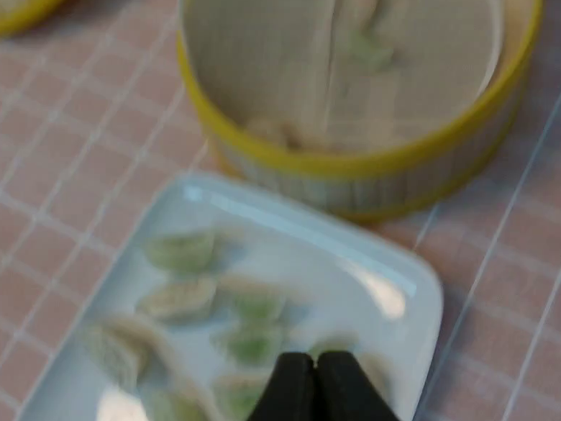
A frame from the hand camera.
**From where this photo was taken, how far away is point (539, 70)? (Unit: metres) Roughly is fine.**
Point (539, 70) sits about 0.49 m away.

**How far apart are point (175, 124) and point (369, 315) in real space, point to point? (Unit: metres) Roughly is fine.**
~0.22 m

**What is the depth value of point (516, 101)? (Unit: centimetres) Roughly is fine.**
Its depth is about 44 cm.

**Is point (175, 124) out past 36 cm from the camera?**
yes

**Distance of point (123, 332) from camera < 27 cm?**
no

